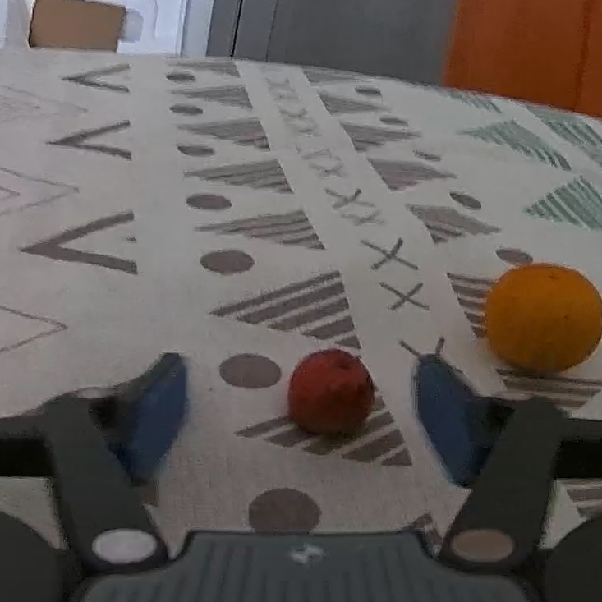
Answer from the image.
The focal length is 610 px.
Please work out how wide the small red fruit located at 331,387 is. Round it. Say it as you would aloud.
Answer: One inch
Is the large orange located at 545,317 nearer to the camera than the small red fruit located at 331,387, or the other way round?
Answer: The small red fruit
What's the spatial distance between the large orange located at 545,317 and the small red fruit located at 331,387? Round it. Say it as you would aloud.
Answer: Three inches
